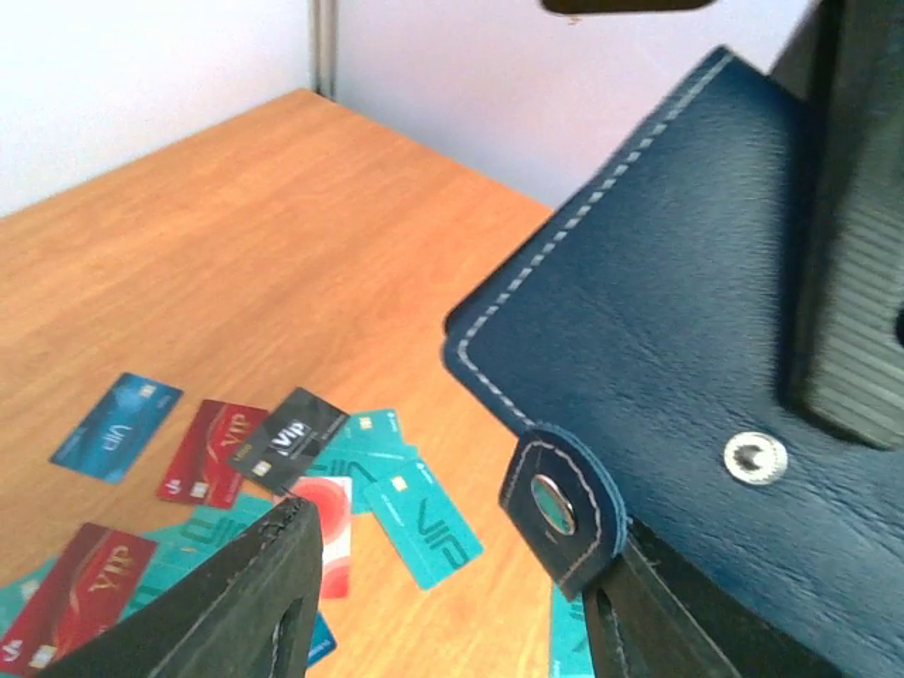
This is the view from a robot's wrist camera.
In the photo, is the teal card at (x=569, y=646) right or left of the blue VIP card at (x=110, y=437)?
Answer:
Right
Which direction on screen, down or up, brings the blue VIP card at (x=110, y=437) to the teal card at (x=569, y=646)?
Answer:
Down
